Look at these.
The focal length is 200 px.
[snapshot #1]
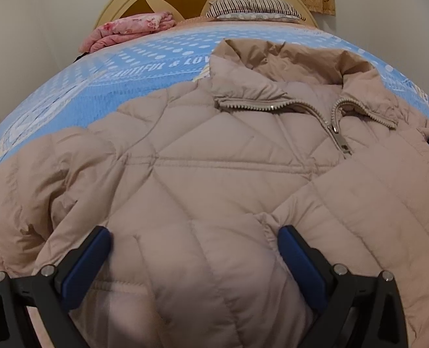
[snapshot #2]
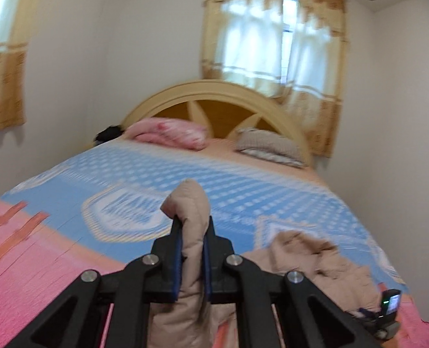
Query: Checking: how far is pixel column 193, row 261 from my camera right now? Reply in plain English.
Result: From the lens, pixel column 193, row 261 is about 0.085 meters away.
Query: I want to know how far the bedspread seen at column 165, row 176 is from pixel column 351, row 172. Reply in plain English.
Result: The actual distance between the bedspread seen at column 165, row 176 and pixel column 351, row 172 is close to 2.050 meters.
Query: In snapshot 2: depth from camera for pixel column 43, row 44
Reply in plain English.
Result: Measured from the camera, pixel column 43, row 44 is 0.851 meters away.
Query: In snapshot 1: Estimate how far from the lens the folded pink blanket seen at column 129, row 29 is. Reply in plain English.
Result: The depth of the folded pink blanket seen at column 129, row 29 is 0.804 meters.
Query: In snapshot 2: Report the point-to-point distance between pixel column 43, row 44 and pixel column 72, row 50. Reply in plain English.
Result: From pixel column 43, row 44 to pixel column 72, row 50 it is 0.390 meters.
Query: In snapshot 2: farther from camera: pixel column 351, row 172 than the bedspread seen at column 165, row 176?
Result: Yes.
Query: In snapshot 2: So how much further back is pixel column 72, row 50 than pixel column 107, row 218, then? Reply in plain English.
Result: The distance from the camera to pixel column 72, row 50 exceeds that to pixel column 107, row 218 by 0.690 meters.
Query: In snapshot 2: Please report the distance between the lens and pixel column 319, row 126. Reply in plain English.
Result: The depth of pixel column 319, row 126 is 1.728 meters.
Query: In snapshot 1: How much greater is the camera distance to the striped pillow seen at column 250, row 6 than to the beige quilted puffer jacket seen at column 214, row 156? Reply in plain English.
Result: The difference in camera distance, the striped pillow seen at column 250, row 6 minus the beige quilted puffer jacket seen at column 214, row 156, is 0.745 meters.
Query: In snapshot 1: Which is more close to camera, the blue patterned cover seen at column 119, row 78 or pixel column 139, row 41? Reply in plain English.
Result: Of the blue patterned cover seen at column 119, row 78 and pixel column 139, row 41, the lower depth value goes to the blue patterned cover seen at column 119, row 78.
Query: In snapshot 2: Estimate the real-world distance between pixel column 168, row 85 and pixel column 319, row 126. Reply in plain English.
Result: The segment joining pixel column 168, row 85 and pixel column 319, row 126 has a length of 1.511 meters.
